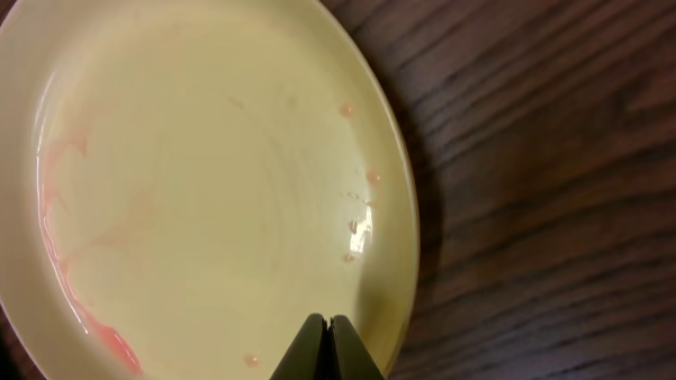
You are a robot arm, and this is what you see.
Gripper needs to face the plate seen at (195, 169). What's the shift across and up/down?
Left: 4.8 cm; up: 2.6 cm.
What's the remaining forward stroke to the plate seen at (195, 169)?
5.4 cm.
